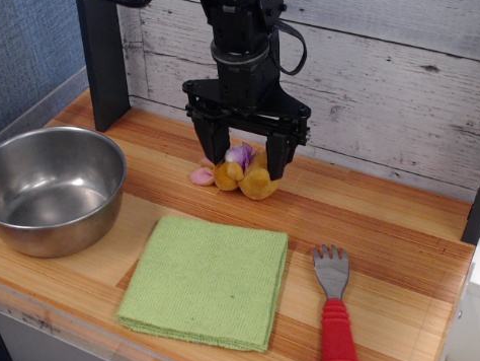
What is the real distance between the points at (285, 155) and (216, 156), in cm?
6.8
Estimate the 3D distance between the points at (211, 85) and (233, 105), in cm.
3.1
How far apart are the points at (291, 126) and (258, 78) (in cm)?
4.3
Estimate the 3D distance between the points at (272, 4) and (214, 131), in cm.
11.8
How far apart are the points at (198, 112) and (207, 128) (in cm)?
1.4
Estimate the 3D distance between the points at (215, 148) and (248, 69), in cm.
9.4
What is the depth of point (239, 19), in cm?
39.0
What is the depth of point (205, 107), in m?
0.473
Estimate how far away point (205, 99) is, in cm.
47.4
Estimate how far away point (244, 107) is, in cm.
44.6
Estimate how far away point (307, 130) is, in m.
0.452
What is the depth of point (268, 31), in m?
0.401
